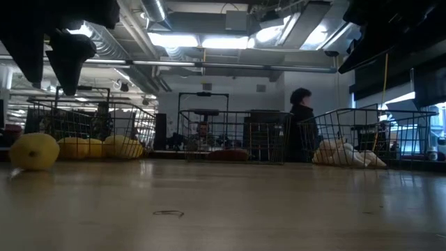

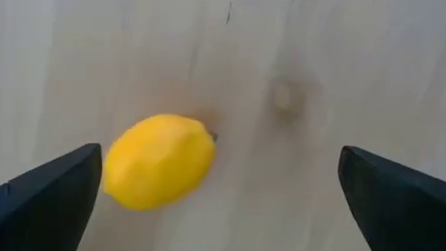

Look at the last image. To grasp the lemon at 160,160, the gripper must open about 64 millimeters.
